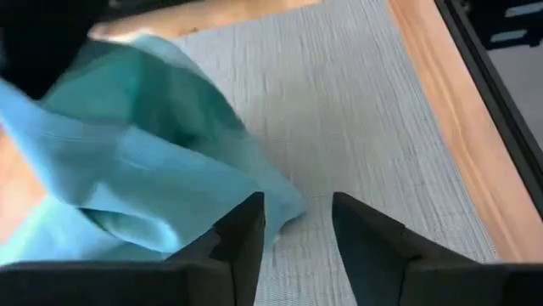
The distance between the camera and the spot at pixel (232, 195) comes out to 7 inches.
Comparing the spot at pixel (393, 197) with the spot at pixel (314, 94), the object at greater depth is the spot at pixel (314, 94).
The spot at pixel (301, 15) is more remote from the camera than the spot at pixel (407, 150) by 4 inches.
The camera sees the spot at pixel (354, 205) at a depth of 4 inches.
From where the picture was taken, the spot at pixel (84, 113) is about 5 inches away.
